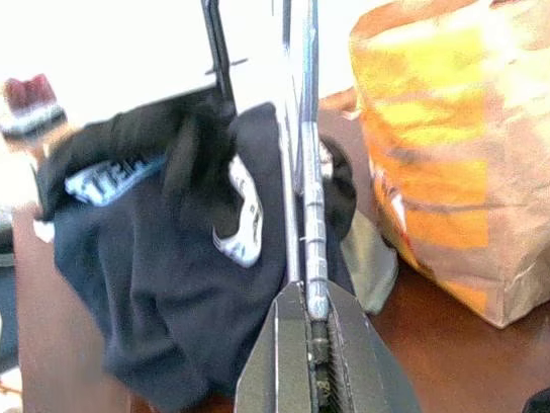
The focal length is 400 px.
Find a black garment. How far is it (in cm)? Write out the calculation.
Pixel: (180, 313)
Opposite edges: (161, 172), (202, 398)
Size in the image = sqrt((202 - 161)^2 + (398 - 172)^2) = 230 px
Physical size: about 20.5 cm
Depth = focal length * physical size / size in the image = 400 * 20.5 / 230 = 35.7 cm
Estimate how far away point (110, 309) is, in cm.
34.1
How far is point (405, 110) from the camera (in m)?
0.33
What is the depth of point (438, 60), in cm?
30.6
